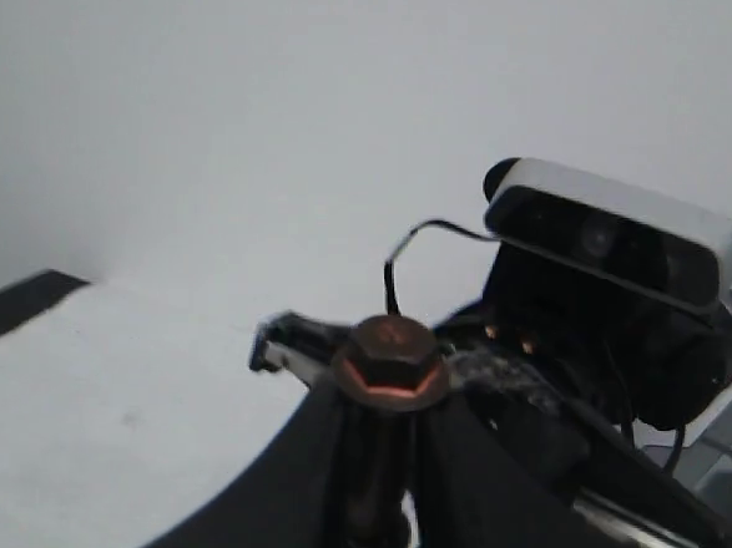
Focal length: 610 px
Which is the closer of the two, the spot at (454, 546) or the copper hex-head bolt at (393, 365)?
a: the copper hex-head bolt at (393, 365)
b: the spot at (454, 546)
b
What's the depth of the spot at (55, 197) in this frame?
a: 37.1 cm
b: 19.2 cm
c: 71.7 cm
c
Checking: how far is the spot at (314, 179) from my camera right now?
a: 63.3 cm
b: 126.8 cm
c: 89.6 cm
a
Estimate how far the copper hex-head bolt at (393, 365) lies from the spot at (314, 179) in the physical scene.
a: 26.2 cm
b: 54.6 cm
b
